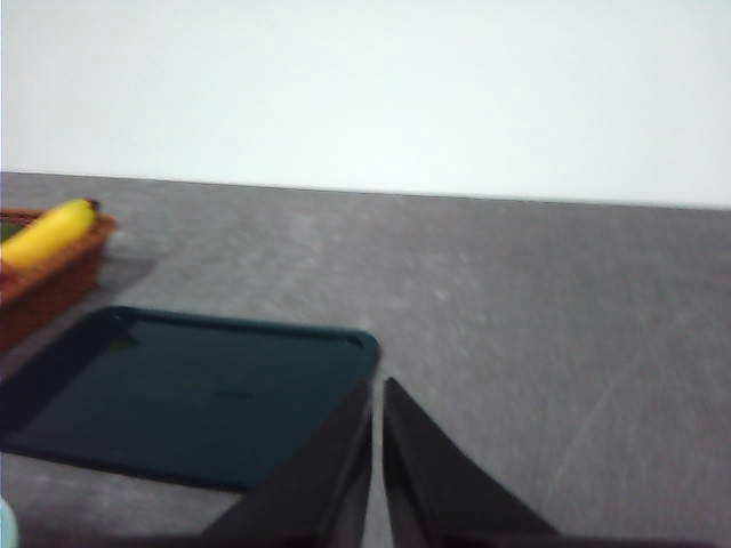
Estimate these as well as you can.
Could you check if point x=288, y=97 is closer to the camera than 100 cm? yes
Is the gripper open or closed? Almost closed
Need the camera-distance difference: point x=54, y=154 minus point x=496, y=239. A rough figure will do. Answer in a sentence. Relative to point x=496, y=239, point x=54, y=154 is further back by 22 cm.
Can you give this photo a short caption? Dark tray and basket on a grey surface
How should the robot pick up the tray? Grip it firmly by its raised rim and keep it level while lifting.
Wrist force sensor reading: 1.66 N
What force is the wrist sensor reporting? 1.66 N
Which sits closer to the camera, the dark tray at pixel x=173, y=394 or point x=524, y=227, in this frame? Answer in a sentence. Looking at the dark tray at pixel x=173, y=394 and point x=524, y=227, the camera sits closer to the dark tray at pixel x=173, y=394.
